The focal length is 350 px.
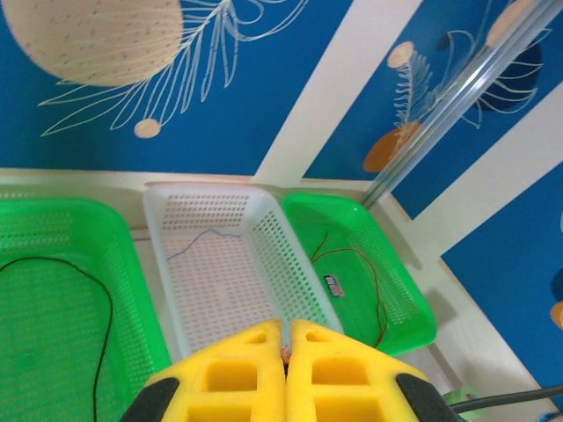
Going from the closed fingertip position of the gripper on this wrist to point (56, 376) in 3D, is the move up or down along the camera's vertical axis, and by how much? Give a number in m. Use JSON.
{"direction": "down", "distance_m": 0.175}

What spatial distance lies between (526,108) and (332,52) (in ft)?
1.406

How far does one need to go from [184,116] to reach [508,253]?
2.239 ft

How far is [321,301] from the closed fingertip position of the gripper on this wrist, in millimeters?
514

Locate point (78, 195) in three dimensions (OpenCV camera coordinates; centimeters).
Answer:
(-32.1, -2.3, 54.2)

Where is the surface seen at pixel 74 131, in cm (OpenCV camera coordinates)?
(-27.6, -10.5, 45.6)

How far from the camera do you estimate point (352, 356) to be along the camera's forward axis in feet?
0.234

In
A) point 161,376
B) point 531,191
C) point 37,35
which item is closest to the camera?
point 161,376

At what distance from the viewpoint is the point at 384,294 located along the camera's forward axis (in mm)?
786

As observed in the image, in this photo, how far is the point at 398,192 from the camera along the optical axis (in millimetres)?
905

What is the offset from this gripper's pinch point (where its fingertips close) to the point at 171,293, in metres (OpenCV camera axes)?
(-0.151, 0.078, 0.376)

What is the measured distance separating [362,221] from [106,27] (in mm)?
656

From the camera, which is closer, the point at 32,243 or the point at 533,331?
the point at 32,243

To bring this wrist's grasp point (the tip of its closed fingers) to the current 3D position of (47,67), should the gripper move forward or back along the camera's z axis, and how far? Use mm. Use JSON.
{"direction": "forward", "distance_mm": 290}

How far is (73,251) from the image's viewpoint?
1.772 ft

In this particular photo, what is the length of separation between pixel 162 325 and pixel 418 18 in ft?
2.094

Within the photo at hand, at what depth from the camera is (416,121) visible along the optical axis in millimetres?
789

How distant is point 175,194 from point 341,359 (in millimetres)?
576

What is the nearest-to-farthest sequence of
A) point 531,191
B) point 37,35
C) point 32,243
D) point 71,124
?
point 37,35
point 71,124
point 32,243
point 531,191

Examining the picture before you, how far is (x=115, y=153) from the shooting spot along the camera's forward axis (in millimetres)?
511

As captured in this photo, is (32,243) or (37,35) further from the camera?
(32,243)

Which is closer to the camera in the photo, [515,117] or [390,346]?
[390,346]

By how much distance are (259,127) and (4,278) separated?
1.431 ft

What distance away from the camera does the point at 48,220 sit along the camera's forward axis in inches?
19.42

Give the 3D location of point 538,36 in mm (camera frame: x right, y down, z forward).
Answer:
(492, -333, 656)

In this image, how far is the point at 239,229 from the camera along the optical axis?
2.408 feet

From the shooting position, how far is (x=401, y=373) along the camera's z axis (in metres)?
0.064
